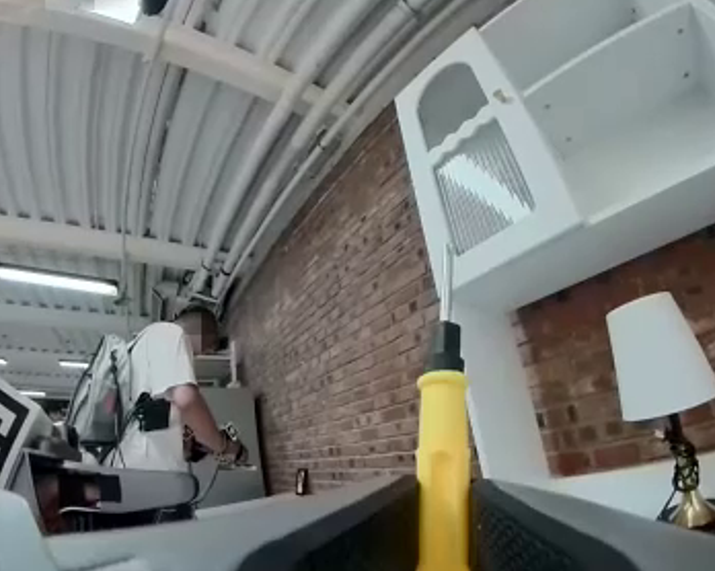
Is it the case that the surface at <409, 403> is closer to the camera than the surface at <288, 134>? Return a boolean.
True
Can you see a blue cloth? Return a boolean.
False
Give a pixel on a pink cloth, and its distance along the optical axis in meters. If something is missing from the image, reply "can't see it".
can't see it
Find a screwdriver. Give the pixel, then the depth in meters. If something is missing from the image, reply "can't see it".
<444, 508>, 0.1 m
